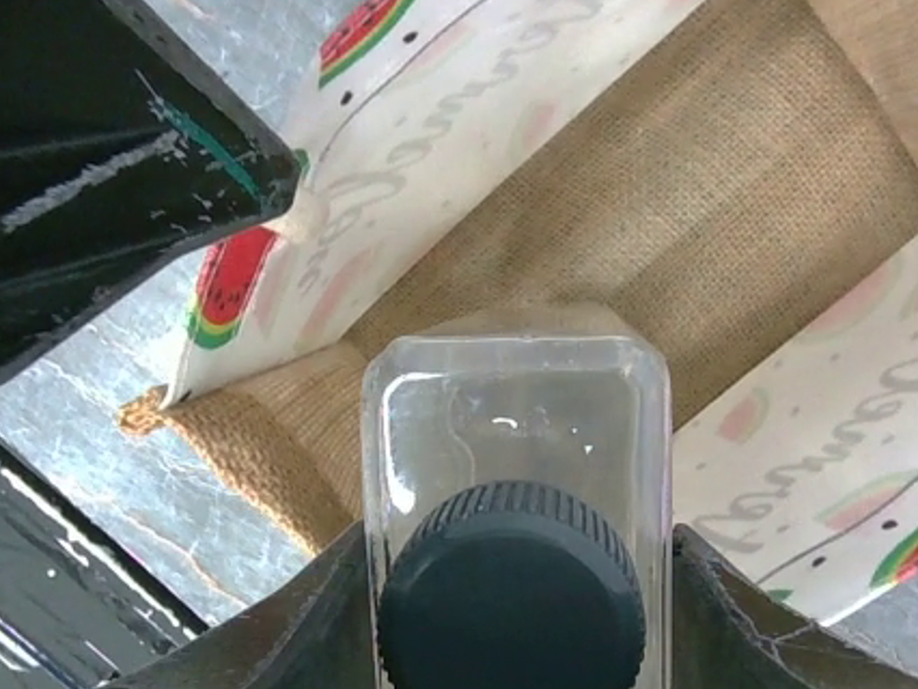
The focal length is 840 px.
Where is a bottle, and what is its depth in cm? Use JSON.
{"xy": [518, 427], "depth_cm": 13.6}
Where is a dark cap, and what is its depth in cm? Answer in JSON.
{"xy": [513, 610], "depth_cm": 11.4}
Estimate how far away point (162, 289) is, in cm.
32.3
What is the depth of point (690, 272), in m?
0.309
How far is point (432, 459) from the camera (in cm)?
13.6
